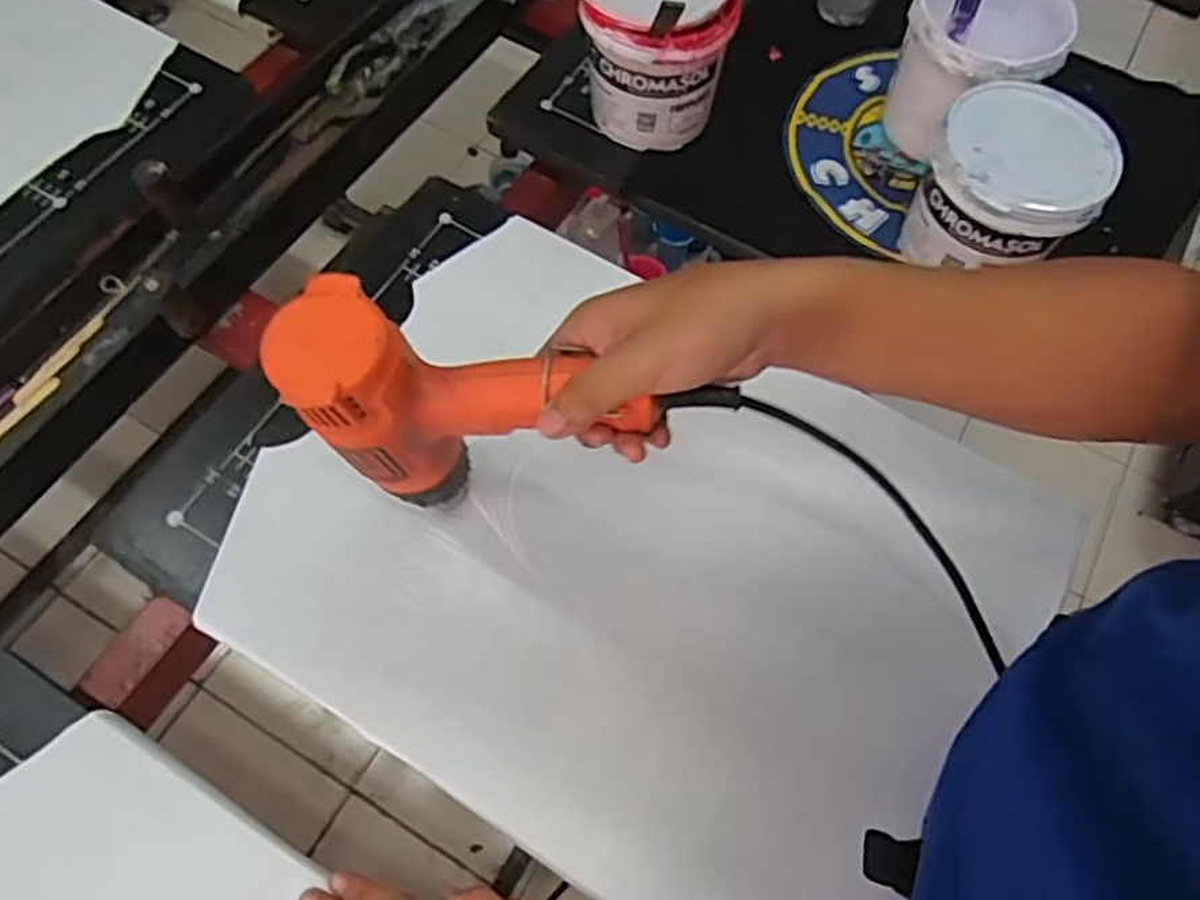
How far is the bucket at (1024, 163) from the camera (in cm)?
64.8
